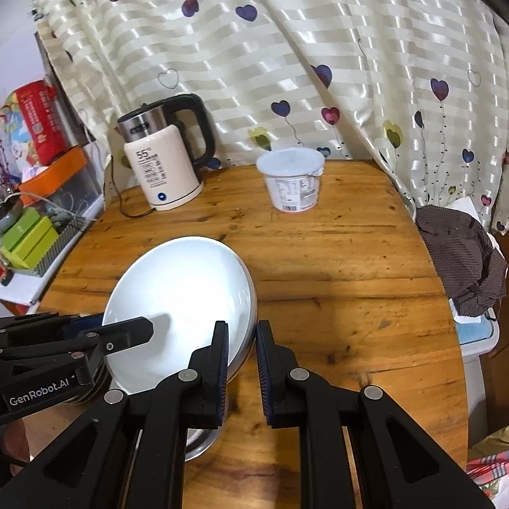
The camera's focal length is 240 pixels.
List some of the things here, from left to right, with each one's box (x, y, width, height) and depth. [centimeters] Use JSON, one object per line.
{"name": "orange lidded container", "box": [18, 146, 83, 69], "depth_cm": 62.5}
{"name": "electric kettle", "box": [117, 94, 99, 116], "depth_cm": 43.0}
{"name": "white plastic tub", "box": [256, 147, 69, 66], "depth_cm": 35.0}

